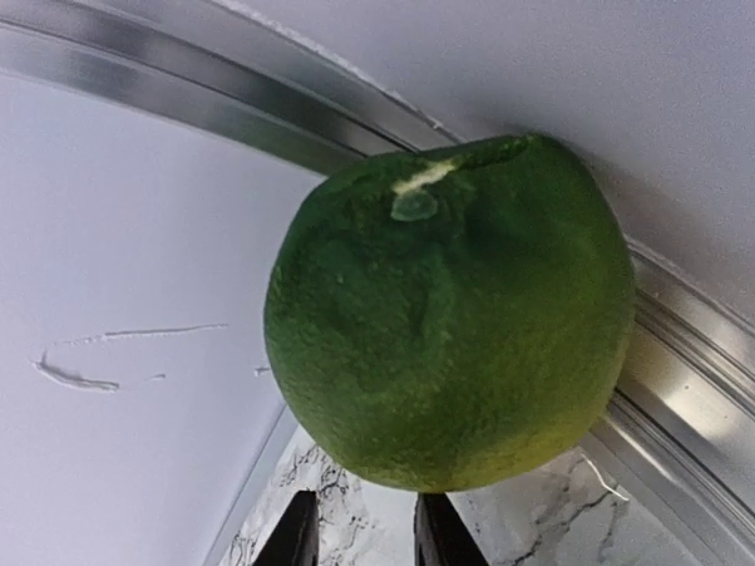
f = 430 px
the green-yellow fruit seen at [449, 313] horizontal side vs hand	Right.
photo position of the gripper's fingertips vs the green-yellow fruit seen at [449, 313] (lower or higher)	Lower.
